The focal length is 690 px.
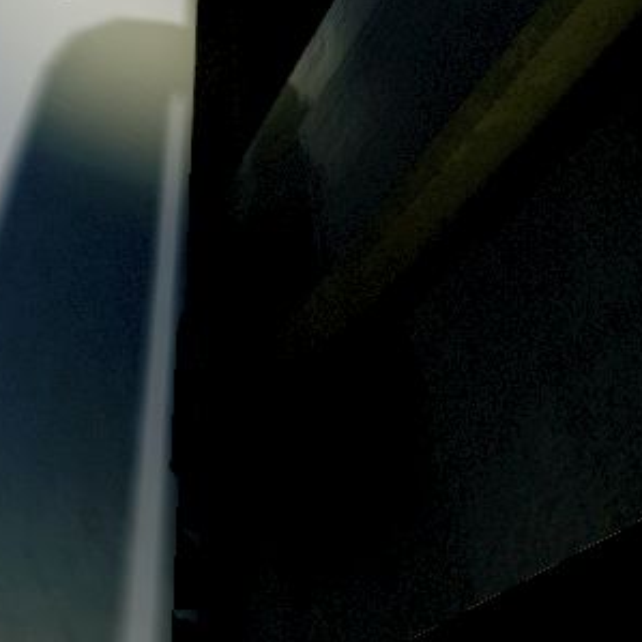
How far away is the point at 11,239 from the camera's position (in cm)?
370

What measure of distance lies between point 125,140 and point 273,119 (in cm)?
133

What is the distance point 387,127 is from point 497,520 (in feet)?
3.99

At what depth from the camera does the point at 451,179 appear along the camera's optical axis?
6.93ft

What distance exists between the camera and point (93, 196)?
4.23 m

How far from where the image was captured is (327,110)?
2789 millimetres

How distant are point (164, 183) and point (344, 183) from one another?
2.51m

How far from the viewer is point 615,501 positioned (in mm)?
1591

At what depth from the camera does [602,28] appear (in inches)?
69.6

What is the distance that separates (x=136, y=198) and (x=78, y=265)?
2.54 ft

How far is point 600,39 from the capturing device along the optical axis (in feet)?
5.88

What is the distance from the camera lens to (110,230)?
4.14 metres

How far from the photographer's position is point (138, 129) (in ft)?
15.9

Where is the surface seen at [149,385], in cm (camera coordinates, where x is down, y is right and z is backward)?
(32, -93, -367)

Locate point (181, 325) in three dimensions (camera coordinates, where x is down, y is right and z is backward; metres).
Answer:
(0.00, -0.81, -3.92)

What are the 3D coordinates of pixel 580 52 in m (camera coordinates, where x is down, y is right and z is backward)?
(-0.71, 0.67, -1.82)

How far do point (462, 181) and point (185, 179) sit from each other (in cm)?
309
